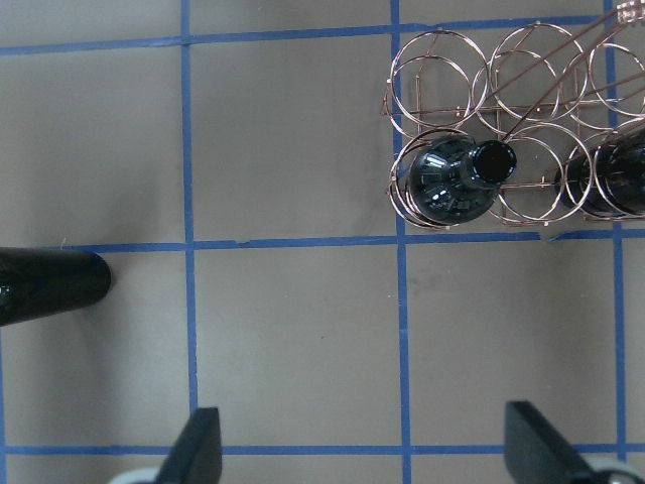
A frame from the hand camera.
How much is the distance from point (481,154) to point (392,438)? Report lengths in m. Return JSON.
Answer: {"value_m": 0.377}
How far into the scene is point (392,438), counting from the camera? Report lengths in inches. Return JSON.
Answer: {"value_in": 20.9}
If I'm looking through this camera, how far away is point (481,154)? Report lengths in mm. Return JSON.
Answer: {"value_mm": 275}
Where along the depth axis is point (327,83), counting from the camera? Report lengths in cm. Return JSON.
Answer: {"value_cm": 53.2}
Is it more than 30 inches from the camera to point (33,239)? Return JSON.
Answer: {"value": false}
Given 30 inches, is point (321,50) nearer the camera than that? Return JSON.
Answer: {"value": true}
